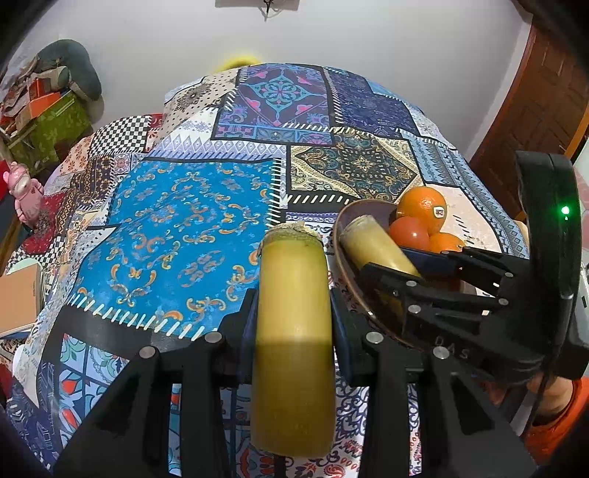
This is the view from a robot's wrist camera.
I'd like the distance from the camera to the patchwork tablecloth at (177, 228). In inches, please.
8.0 inches

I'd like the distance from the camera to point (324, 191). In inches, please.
10.6 inches

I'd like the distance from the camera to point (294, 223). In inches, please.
4.7 inches

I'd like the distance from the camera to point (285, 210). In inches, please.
9.7 inches

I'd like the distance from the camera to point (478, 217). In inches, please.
11.2 inches

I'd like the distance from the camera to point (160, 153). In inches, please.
11.4 inches

